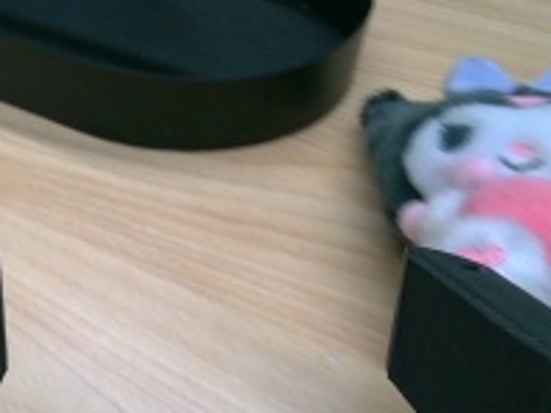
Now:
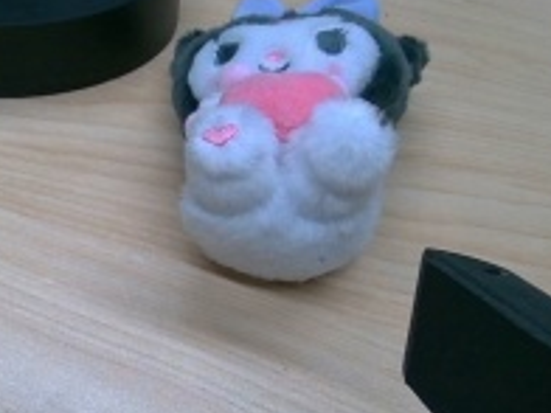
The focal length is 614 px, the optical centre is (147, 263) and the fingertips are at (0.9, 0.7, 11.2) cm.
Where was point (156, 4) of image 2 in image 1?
[342, 59]
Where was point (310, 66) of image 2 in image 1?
out of view
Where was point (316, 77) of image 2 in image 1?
out of view
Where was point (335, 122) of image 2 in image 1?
out of view
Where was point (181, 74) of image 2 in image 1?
[392, 153]
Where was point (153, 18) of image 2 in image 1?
[336, 73]
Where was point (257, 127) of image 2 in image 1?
[528, 252]
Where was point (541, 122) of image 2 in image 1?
out of view
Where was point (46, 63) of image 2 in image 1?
[223, 118]
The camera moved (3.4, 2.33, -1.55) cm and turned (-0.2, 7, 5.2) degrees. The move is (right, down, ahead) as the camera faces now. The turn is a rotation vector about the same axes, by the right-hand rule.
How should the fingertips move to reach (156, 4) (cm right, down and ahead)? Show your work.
Same point in image 1: (342, 59)
Lens distortion: small
Corrected for the turn = (342, 59) rotated by (0.2, -7, -5.2) degrees = (244, 49)
Shift in x = 244 - 156 = 88 px
Pixels from centre = 244 - 147 = 97 px
Depth = (focal length * move right - pixels from centre * move ahead) / shift = (614 * 3.4 - 97 * (-1.55)) / 88 = (2087.6 - (-150.35)) / 88 = 2237.95 / 88 = 25.4 cm
Right of the camera ~ 0.3 cm
Down from the camera ~ -10.9 cm
Offset = (right, down, depth) - fingertips = (0.3, -10.9, 25.4) - (0.9, 0.7, 11.2) = (-0.6, -11.6, 14.2) cm
Between the fingers? no
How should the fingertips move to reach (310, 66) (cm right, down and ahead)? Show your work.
Same point in image 1: out of view, so can't triangulate
Estimated depth ~ 17.0 cm
Right of the camera = (x - centre x) * depth / focal length = (310 - 147) * 17.0 / 614 = 4.5 cm
Down from the camera = (y - centre y) * depth / focal length = (66 - 263) * 17.0 / 614 = -5.5 cm
Offset = (right, down, depth) - fingertips = (4.5, -5.5, 17.0) - (0.9, 0.7, 11.2) = (3.6, -6.2, 5.8) cm
Between the fingers? no
